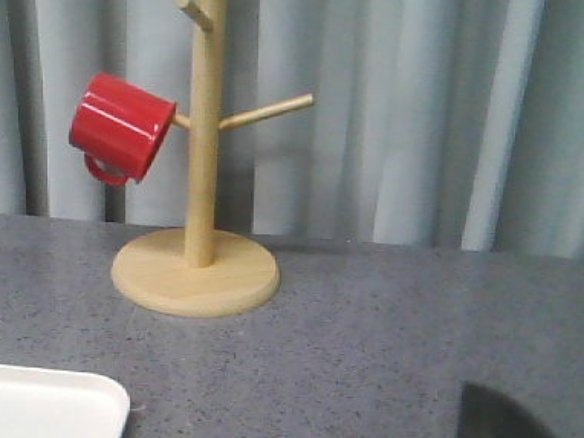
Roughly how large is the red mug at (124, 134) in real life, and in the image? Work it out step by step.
Physical span ≈ 7.0 cm
Edges: (77, 111), (156, 150)
Apparent span = √((156 − 77)² + (150 − 111)²) = 88 px
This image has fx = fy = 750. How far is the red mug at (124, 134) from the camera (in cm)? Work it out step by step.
Distance = focal length × physical span ÷ apparent span = 750 × 7.0 ÷ 88 = 59.7 cm
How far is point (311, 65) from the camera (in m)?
0.70
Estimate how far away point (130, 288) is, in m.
0.63
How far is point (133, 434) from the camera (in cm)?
48.2
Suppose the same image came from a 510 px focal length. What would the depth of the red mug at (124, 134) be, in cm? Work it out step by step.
Distance = focal length × physical span ÷ apparent span = 510 × 7.0 ÷ 88 = 40.6 cm
